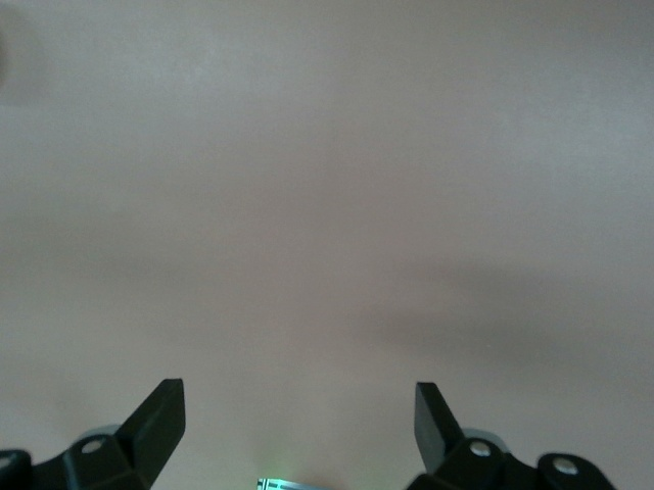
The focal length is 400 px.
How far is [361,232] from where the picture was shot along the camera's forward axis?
1.747ft

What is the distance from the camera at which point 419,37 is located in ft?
1.553

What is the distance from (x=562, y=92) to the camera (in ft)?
1.578

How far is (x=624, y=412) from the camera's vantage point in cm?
57.9

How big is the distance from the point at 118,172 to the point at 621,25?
2.137ft

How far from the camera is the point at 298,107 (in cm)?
49.7

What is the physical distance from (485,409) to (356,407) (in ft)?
0.638

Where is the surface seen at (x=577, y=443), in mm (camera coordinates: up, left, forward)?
(-300, -378, 596)

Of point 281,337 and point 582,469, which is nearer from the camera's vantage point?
point 582,469

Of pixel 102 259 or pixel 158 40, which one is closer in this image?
pixel 158 40

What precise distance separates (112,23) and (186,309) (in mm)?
384

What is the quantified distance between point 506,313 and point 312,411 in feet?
1.055

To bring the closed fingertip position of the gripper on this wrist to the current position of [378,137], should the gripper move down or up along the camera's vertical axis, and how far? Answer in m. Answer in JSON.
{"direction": "up", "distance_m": 0.199}

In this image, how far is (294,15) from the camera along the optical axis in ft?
1.553

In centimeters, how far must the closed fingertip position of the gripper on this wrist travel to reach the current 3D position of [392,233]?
38.7

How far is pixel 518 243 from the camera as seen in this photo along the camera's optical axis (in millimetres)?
528

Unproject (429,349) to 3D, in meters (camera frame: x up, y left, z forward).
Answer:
(-0.149, -0.145, 0.570)

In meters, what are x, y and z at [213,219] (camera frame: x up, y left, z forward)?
(0.036, 0.159, 0.539)

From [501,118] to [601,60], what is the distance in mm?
131

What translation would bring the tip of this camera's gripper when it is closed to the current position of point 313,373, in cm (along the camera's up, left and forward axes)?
(-12.9, 1.4, 42.4)

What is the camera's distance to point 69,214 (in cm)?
54.6

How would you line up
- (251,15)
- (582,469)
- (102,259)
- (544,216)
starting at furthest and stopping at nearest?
(102,259), (544,216), (251,15), (582,469)

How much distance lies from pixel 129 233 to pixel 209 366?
0.748 feet

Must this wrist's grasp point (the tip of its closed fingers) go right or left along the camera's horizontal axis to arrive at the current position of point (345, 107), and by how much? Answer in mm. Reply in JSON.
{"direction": "right", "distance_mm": 31}

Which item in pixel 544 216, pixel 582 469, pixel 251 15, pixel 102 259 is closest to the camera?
pixel 582 469

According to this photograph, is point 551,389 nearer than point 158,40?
No

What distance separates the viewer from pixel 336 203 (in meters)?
0.524
